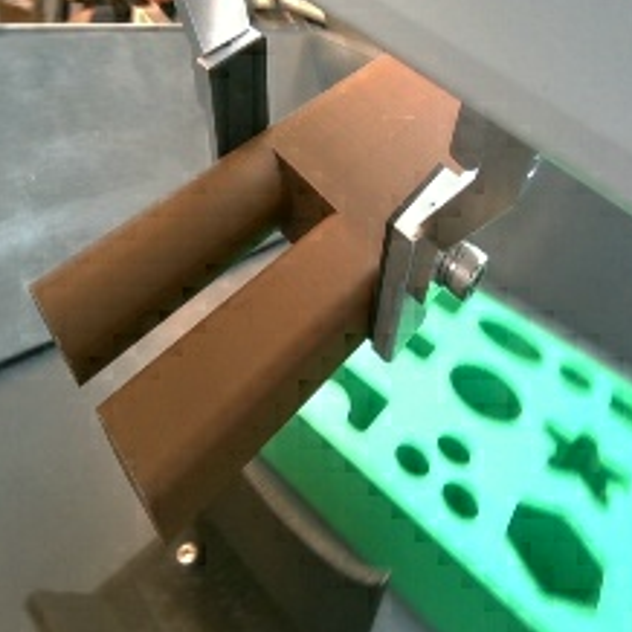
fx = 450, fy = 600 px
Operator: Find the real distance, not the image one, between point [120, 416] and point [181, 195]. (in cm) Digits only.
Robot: 5.5
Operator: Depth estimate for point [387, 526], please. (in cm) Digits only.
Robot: 26.2
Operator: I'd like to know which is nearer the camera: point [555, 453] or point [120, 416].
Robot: point [120, 416]
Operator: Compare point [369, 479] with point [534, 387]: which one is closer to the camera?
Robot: point [369, 479]
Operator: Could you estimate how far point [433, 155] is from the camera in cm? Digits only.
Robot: 14.9
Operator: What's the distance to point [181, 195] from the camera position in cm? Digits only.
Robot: 13.3
